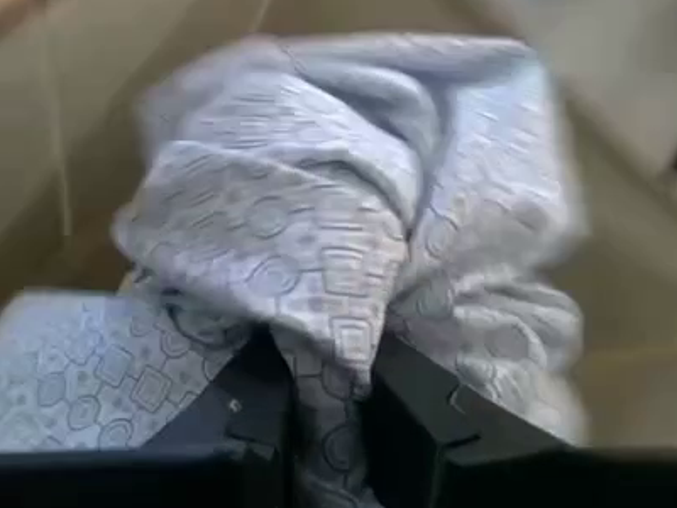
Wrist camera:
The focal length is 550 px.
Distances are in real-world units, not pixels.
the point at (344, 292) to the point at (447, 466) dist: 3.0 cm
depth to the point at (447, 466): 6.0 cm
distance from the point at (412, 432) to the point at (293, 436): 2.1 cm
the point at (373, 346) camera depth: 8.2 cm
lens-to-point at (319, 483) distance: 8.4 cm
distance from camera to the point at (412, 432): 6.9 cm
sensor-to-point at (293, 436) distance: 8.2 cm
